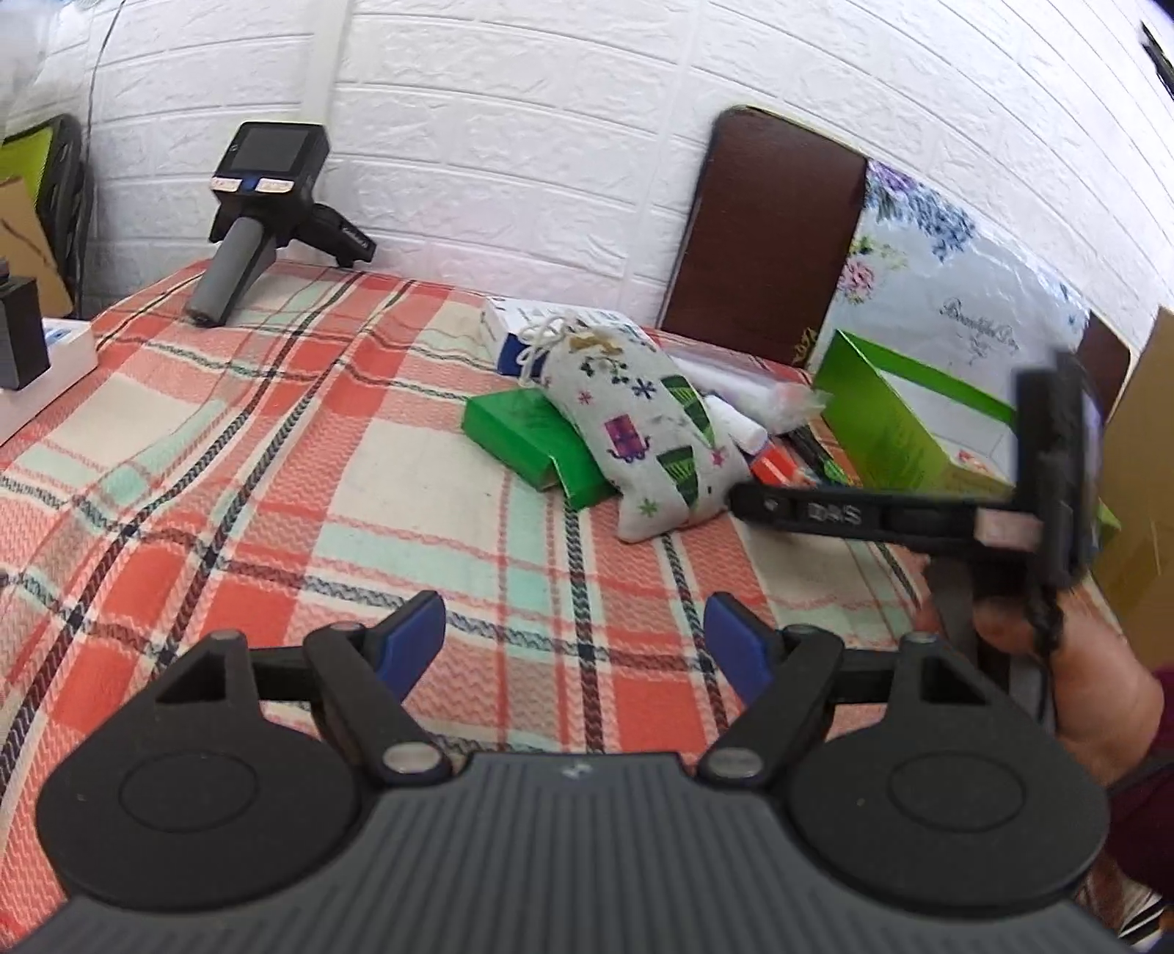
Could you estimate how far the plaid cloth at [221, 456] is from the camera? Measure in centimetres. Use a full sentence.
Relative to the camera, the plaid cloth at [221, 456] sits at a depth of 22.8cm.
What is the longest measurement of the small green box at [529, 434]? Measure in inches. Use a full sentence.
A ruler laid along the small green box at [529, 434] would read about 3.3in.
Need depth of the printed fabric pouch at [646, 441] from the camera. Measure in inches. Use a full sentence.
The range from the camera to the printed fabric pouch at [646, 441] is 10.1in.
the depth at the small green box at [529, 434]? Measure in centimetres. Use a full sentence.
The distance from the camera to the small green box at [529, 434] is 26.4cm.
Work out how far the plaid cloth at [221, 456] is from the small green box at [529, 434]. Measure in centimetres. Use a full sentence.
Measured point to point, the plaid cloth at [221, 456] and the small green box at [529, 434] are 15.5cm apart.
